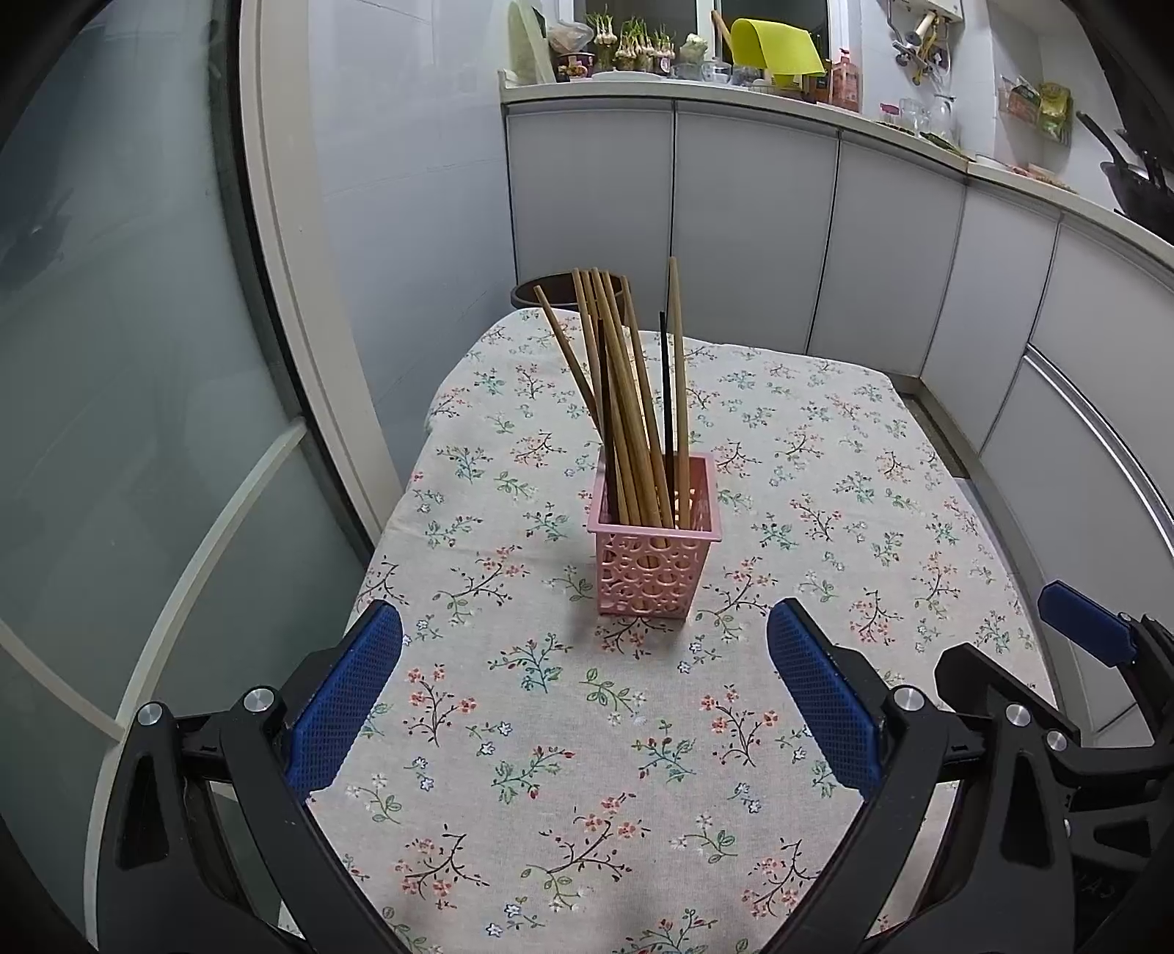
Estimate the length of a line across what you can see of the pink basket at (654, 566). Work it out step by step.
Actual span ≈ 7.5 cm
Edges: (595, 547), (720, 535)
Span in pixels = sqrt((720 - 595)^2 + (547 - 535)^2) = 126 px
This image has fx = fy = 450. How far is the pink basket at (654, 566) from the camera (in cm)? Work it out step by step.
Depth = focal length * actual span / span in pixels = 450 * 7.5 / 126 = 26.8 cm
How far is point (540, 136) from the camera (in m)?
0.838
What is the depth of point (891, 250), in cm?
85.6
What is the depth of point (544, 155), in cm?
87.1
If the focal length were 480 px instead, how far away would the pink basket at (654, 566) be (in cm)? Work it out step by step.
Depth = focal length * actual span / span in pixels = 480 * 7.5 / 126 = 28.6 cm
